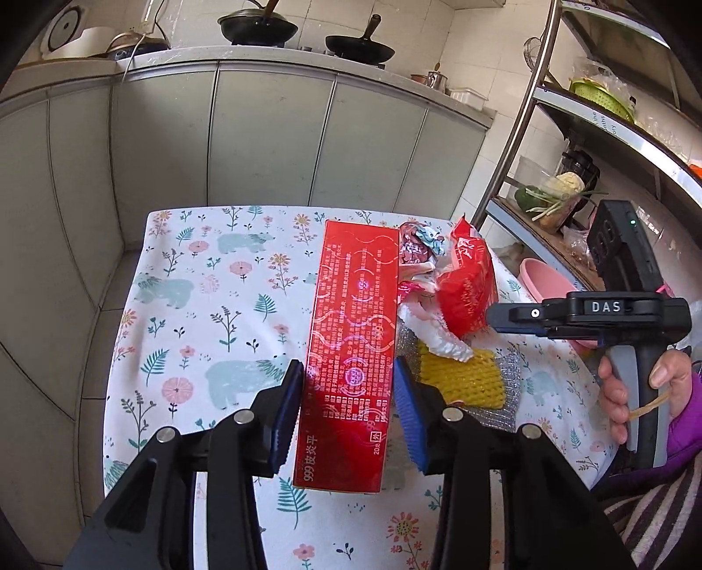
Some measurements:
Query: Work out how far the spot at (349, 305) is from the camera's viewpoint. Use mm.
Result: 127mm
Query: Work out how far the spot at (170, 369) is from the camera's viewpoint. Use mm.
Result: 154mm
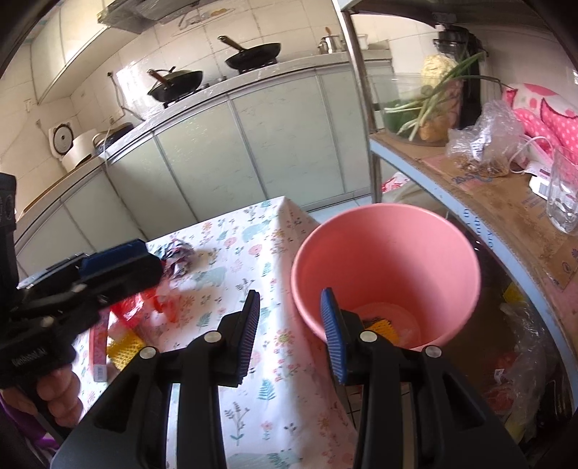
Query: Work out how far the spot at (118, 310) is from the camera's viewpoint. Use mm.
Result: 222mm
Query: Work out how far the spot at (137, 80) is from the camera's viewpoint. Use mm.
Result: 985mm
